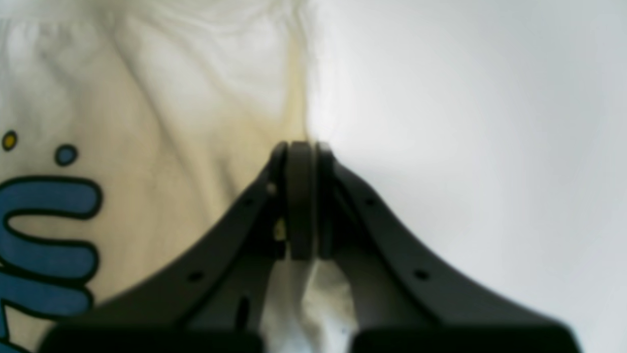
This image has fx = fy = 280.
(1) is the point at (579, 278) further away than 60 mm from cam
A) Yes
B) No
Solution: A
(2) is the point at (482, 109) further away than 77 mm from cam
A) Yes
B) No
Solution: A
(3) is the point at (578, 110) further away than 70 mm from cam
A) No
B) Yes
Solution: B
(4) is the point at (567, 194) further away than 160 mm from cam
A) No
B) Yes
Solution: A
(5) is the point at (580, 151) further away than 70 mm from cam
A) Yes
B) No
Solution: A
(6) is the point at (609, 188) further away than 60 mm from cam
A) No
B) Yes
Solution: B
